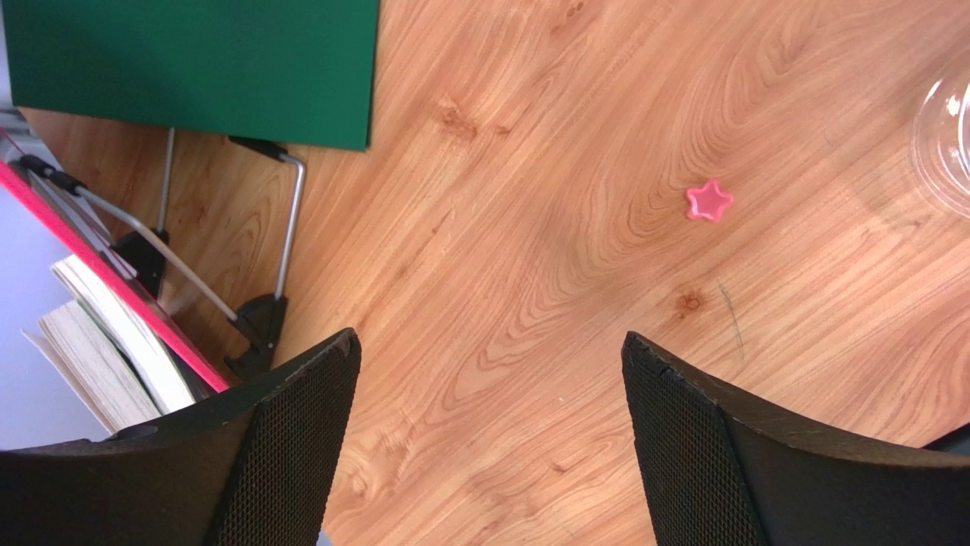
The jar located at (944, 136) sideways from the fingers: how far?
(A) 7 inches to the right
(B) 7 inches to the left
A
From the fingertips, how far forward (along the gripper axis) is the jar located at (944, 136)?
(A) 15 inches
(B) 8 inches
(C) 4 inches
C
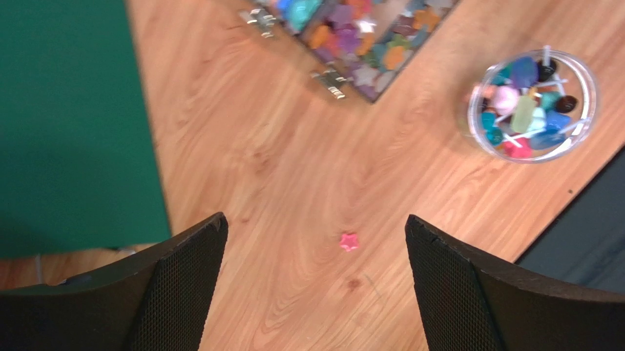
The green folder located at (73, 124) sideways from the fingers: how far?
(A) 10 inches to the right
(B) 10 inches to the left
B
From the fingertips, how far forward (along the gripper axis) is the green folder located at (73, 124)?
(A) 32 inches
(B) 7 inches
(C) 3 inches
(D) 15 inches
B
